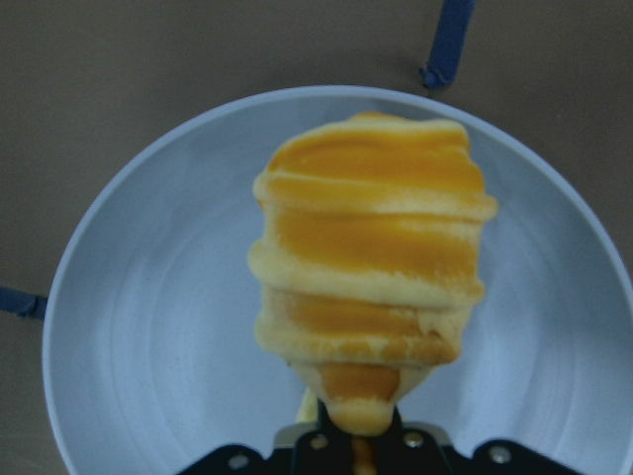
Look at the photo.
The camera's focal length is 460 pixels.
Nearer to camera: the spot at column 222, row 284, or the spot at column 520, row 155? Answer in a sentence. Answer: It looks like the spot at column 520, row 155 is nearer.
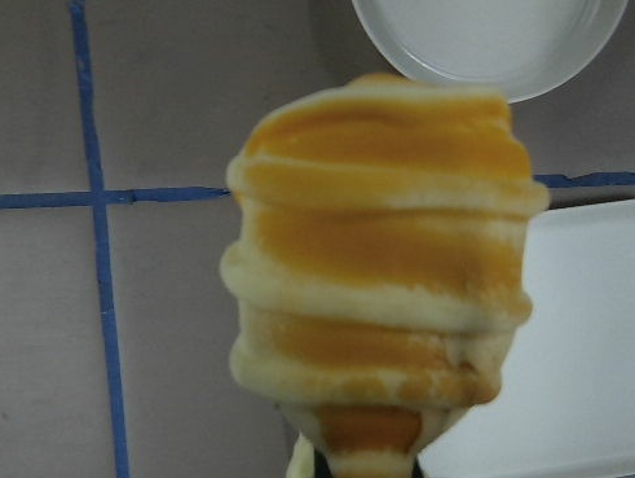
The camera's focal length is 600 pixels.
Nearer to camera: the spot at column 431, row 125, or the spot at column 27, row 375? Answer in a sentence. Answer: It looks like the spot at column 431, row 125 is nearer.
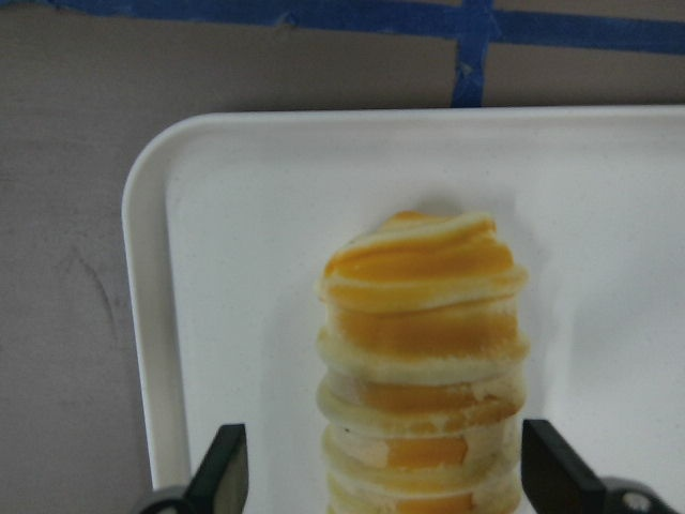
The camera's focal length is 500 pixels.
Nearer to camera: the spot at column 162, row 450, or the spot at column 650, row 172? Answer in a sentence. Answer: It looks like the spot at column 650, row 172 is nearer.
